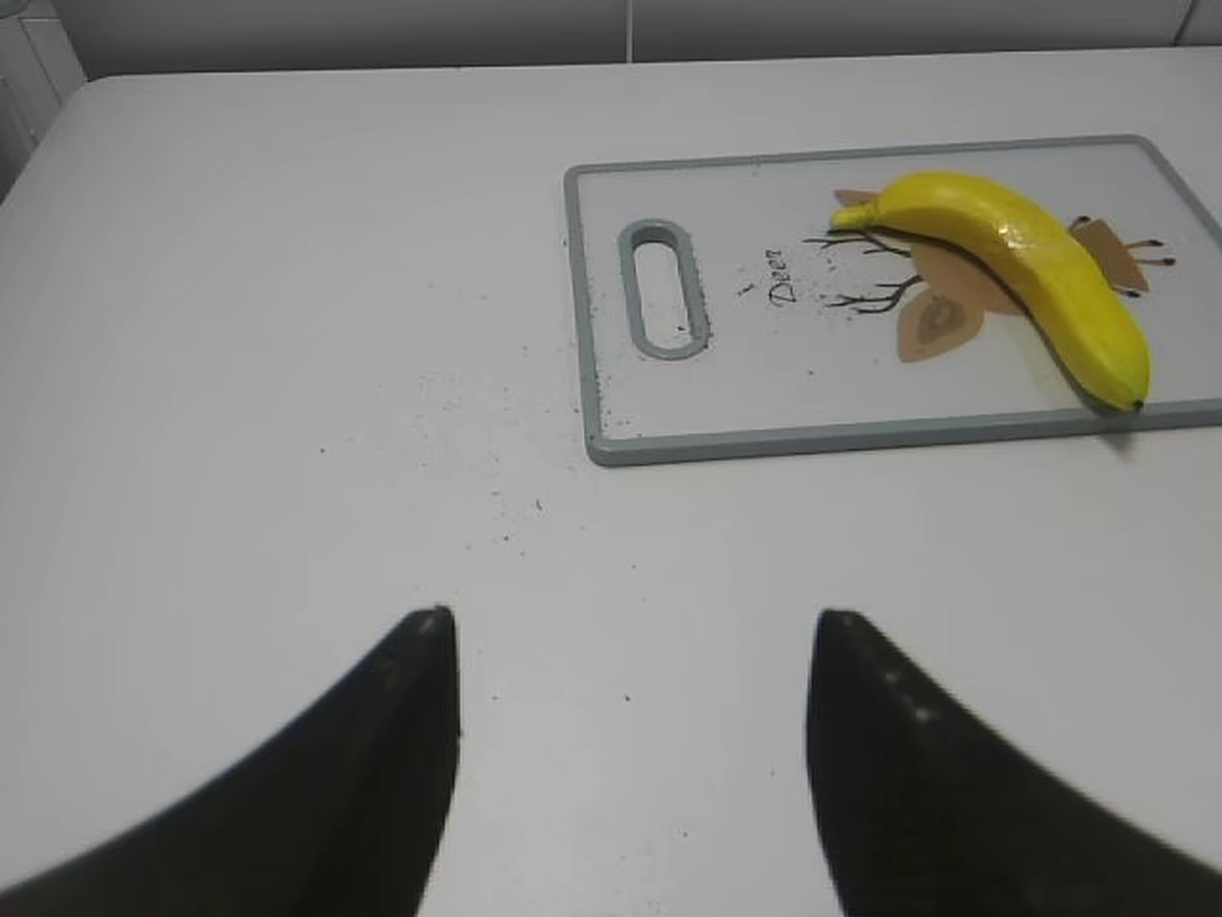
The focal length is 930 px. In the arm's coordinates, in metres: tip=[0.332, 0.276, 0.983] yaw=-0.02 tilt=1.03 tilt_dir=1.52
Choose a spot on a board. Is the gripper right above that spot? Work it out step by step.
Board: at (764, 446)
Spot straight below the gripper: below the picture
Offset right in the picture ≈ 0.078 m
Offset up in the picture ≈ 0.217 m
Picture right, in the arm's axes = (cos(yaw), sin(yaw)) = (cos(-0.02), sin(-0.02)) = (1.000, -0.020)
Picture up, in the arm's axes = (-sin(yaw), cos(yaw)) = (0.020, 1.000)
Move = offset right * picture right + offset up * picture up = 0.078 * (1.000, -0.020) + 0.217 * (0.020, 1.000) = (0.082, 0.215) m
New position = tip + move = (0.332, 0.276) + (0.082, 0.215) = (0.414, 0.491) m
Distance to move = sqrt(0.082^2 + 0.215^2) = 0.230 m
Lined up (within 0.02 m)? 0.230 >= 0.02, so no
